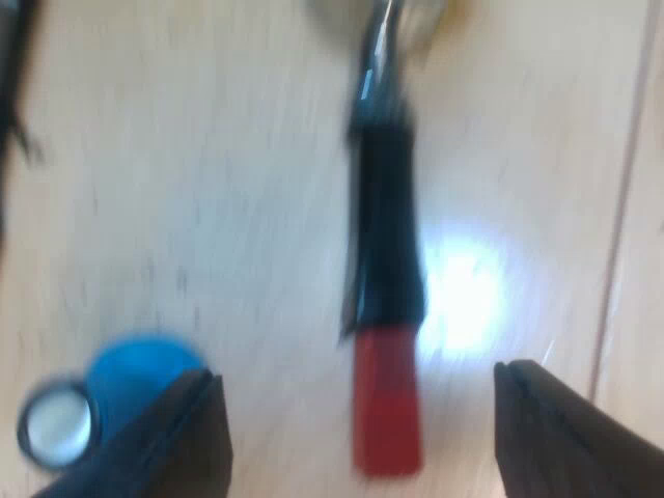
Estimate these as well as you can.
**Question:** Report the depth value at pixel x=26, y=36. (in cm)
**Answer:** Somewhere near 25.6 cm.

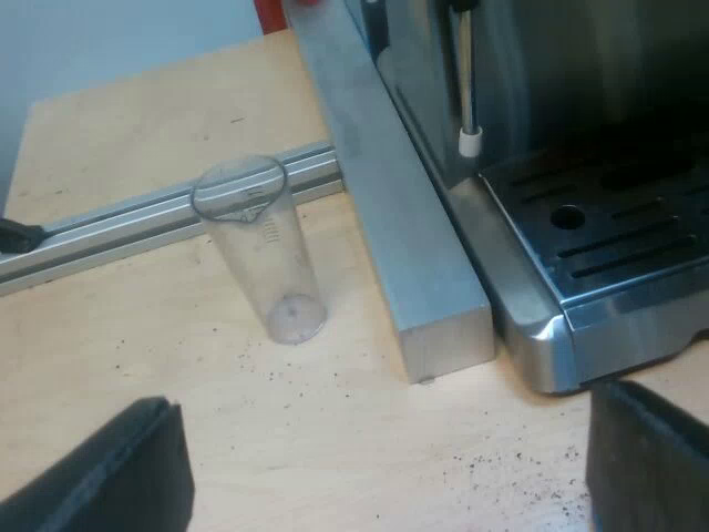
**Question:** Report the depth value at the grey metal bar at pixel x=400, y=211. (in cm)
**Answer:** Somewhere near 40.4 cm.

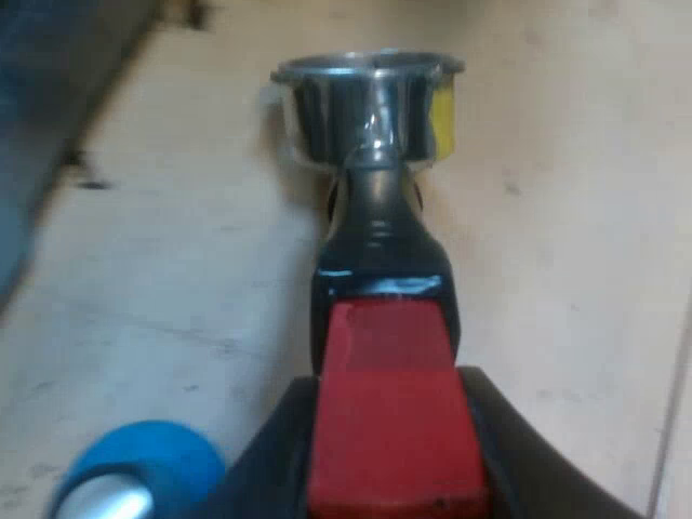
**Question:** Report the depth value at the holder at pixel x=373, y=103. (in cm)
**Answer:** Somewhere near 18.9 cm.

